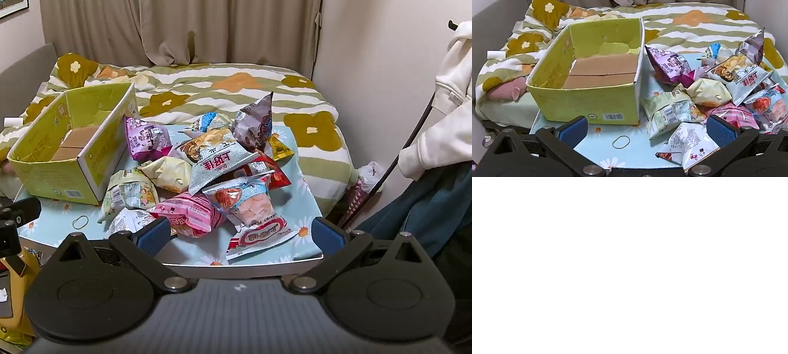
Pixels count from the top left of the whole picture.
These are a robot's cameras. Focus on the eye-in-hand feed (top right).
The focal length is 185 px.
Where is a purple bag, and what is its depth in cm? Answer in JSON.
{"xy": [670, 64], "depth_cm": 44.5}
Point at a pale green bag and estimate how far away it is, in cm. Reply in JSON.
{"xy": [670, 113], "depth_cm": 35.1}
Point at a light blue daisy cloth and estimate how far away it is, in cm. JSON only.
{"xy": [601, 140], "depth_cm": 37.6}
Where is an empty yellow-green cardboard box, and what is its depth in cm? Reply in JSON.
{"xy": [591, 91], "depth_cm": 32.5}
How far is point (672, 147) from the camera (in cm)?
31.8
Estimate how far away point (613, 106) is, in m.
0.354
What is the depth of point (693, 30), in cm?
108.6
